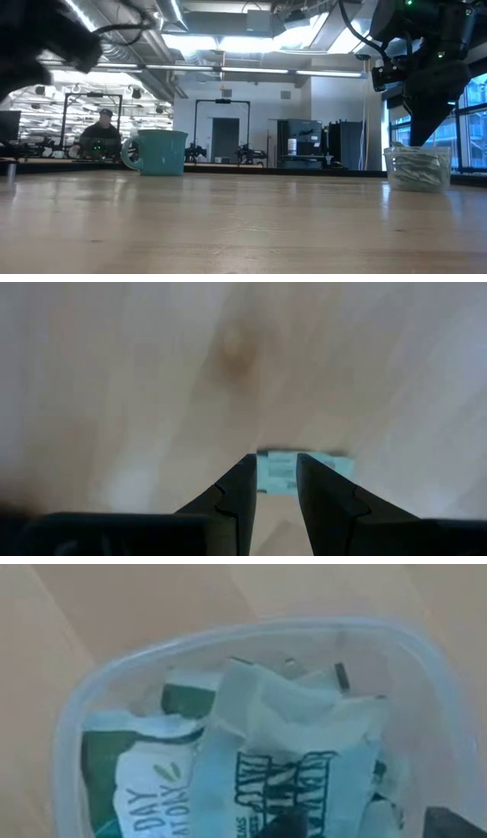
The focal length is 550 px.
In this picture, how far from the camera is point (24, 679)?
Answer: Somewhere near 6.4 inches.
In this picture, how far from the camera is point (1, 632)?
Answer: Somewhere near 6.4 inches.
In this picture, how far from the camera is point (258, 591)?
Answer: Somewhere near 6.3 inches.
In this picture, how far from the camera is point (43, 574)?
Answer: Somewhere near 6.4 inches.
